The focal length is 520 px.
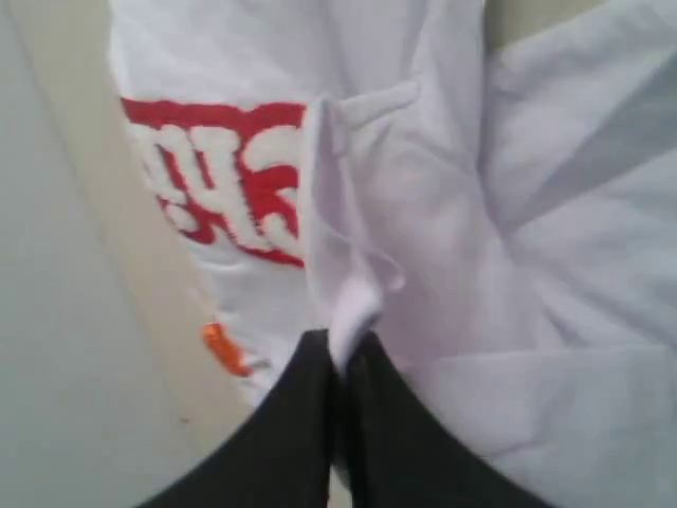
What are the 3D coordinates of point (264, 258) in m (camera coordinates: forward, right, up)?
(0.285, -0.039, -0.016)

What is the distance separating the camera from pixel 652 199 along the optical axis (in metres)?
0.170

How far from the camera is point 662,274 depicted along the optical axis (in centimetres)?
17.6

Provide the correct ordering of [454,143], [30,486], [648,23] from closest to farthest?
[648,23] < [454,143] < [30,486]

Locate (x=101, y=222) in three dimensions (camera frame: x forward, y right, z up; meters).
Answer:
(0.507, -0.228, 0.007)

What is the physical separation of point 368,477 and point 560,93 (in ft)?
0.481

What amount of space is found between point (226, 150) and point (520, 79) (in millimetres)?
133

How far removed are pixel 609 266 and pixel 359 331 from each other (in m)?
0.118

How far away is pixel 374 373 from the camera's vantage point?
9.5 cm

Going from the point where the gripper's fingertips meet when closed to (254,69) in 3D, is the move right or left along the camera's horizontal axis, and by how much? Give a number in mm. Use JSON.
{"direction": "left", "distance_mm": 37}

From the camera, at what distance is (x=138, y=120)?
26.2cm

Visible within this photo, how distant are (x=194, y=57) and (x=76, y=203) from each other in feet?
1.027

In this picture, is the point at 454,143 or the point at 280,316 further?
the point at 280,316

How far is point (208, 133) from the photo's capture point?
0.245 metres

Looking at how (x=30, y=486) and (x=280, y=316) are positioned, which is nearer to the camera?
(x=280, y=316)

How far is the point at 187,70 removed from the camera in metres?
0.235

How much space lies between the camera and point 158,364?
0.581 m

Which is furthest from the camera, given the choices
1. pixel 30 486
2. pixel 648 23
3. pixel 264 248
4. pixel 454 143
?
pixel 30 486

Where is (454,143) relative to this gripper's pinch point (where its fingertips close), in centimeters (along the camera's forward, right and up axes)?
(6.9, 4.1, 6.3)

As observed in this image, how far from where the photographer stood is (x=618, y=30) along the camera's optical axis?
154 millimetres

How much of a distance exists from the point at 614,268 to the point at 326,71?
13.1 cm

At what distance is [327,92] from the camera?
0.701 feet

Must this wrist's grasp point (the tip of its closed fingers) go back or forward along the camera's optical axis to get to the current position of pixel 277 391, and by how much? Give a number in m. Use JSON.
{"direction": "back", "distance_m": 0.031}

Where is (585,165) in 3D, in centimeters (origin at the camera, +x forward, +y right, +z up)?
(17.6, 8.3, 2.1)

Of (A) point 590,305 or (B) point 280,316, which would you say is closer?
(A) point 590,305

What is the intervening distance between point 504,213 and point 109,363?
0.475 m

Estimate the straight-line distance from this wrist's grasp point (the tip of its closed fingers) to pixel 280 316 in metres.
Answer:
0.211
